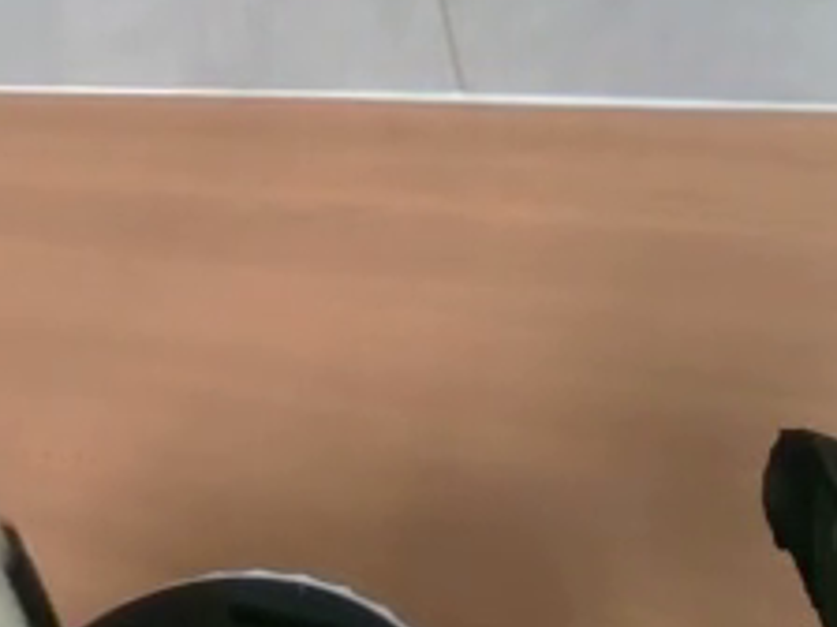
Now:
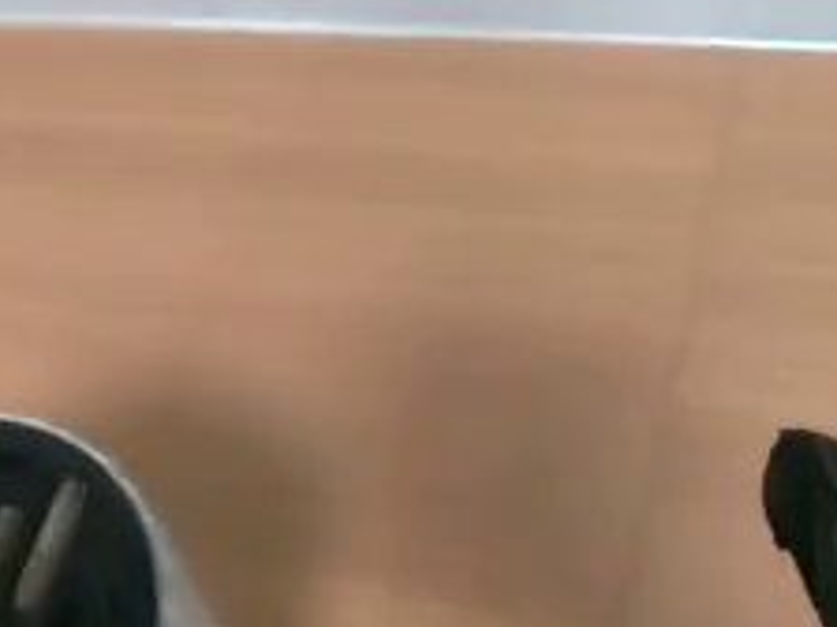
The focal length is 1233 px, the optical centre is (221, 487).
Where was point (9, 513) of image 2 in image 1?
out of view
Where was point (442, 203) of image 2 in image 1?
[736, 294]
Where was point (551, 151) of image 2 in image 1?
out of view
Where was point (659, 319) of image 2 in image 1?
out of view
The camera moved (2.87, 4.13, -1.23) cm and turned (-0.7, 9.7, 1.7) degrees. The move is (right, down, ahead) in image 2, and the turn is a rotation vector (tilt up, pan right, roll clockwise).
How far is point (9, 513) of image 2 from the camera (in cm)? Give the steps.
In image 1: out of view, so can't triangulate
Depth ≈ 32.6 cm
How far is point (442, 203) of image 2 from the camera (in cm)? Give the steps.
In image 1: (736, 294)
Lens distortion: small
Without the rotation = (736, 294) rotated by (0.7, -9.7, -1.7) degrees = (500, 278)
Disparity in y = 278 - 203 = 75 px
Pixels from centre = 278 - 487 = -209 px
Depth = (focal length × move down - pixels from centre × move ahead) / disparity = (1233 × 4.13 - (-209) × (-1.23)) / 75 = (5092.29 - 257.07) / 75 = 4835.22 / 75 = 64.5 cm
